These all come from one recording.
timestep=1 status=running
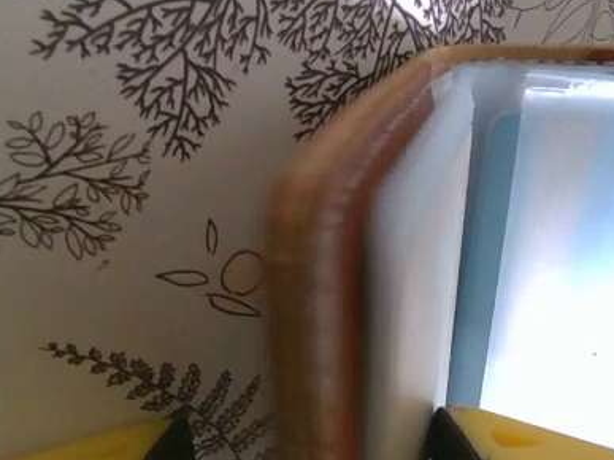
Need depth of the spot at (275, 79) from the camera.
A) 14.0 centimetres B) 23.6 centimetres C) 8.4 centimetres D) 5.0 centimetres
C)
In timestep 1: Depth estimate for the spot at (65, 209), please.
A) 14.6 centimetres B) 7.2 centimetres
B)
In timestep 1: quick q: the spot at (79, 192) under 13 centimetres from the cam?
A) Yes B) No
A)
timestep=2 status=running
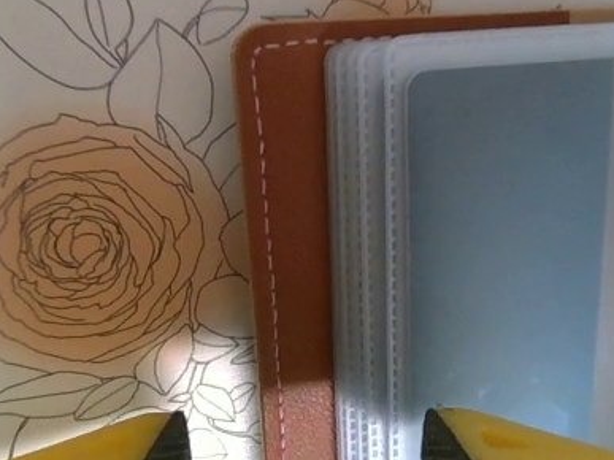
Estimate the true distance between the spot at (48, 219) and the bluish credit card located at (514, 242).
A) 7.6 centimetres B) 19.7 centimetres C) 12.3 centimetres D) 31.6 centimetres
A)
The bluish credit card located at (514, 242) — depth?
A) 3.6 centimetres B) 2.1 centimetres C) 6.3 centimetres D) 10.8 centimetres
D)
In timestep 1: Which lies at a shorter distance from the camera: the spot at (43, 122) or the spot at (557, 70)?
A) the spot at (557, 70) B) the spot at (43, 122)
B)
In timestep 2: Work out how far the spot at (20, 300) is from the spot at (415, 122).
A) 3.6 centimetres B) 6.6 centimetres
B)
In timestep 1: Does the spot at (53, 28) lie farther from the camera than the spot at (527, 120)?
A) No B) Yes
A)
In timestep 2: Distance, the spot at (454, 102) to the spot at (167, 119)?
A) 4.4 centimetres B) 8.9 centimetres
A)
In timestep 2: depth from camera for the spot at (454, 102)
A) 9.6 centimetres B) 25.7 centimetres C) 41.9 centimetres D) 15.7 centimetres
A)
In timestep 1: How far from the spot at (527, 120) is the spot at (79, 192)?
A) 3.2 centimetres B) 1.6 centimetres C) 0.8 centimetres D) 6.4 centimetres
D)
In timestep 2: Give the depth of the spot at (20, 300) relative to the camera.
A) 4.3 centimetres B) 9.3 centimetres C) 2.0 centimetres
B)
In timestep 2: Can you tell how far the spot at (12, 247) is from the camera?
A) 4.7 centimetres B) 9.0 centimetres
B)
